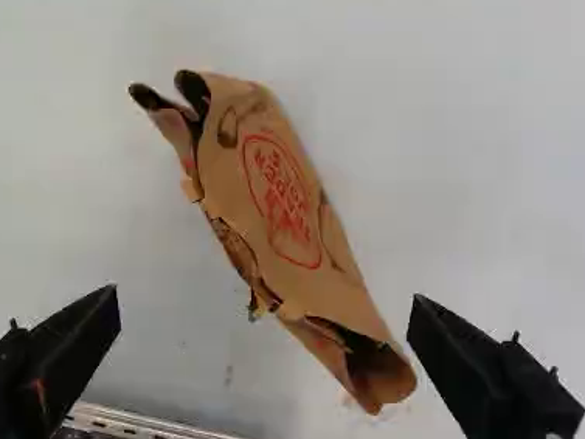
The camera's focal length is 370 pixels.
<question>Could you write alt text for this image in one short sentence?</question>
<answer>A crumpled brown paper wrapper with a red oval print lies on a pale surface, with black gripper fingers at the lower corners.</answer>
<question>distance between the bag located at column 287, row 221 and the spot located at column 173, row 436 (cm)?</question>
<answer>roughly 45 cm</answer>
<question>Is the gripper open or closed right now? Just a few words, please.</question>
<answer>It is open.</answer>
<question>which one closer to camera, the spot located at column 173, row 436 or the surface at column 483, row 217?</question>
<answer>the spot located at column 173, row 436</answer>
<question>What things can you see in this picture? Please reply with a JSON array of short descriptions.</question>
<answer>["crumpled brown paper wrapper or bag with a red oval print", "two black gripper fingers", "pale surface", "metallic-looking strip at the bottom left edge"]</answer>
